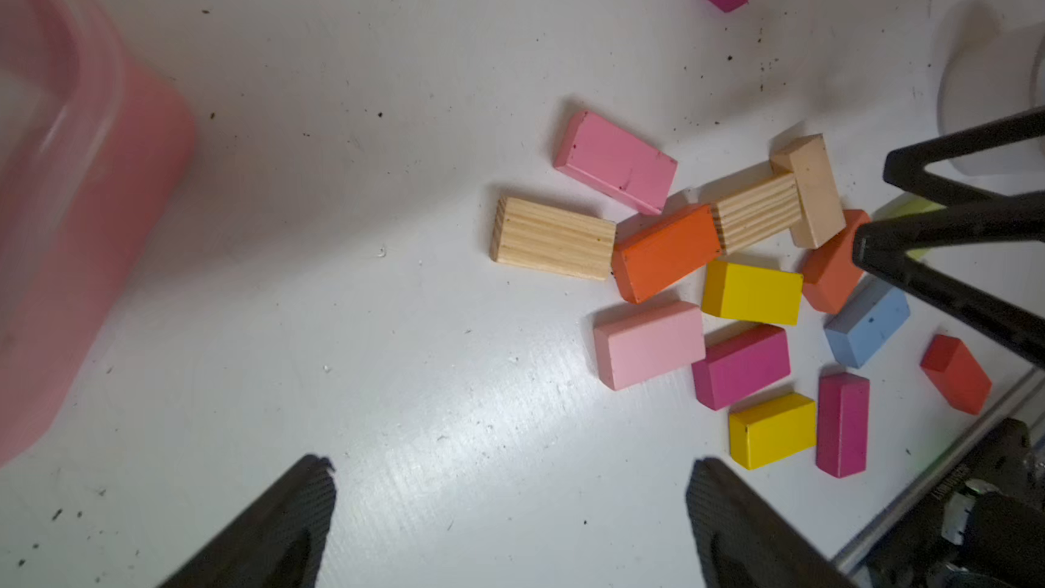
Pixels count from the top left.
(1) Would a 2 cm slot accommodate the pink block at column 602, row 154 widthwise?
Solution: No.
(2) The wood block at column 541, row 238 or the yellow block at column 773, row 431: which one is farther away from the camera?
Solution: I'd go with the yellow block.
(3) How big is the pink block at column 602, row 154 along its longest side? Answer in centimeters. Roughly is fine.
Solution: I'd say 6 cm.
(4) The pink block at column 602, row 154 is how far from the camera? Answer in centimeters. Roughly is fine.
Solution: About 20 cm from the camera.
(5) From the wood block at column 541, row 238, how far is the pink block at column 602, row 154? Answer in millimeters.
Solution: Close to 49 mm.
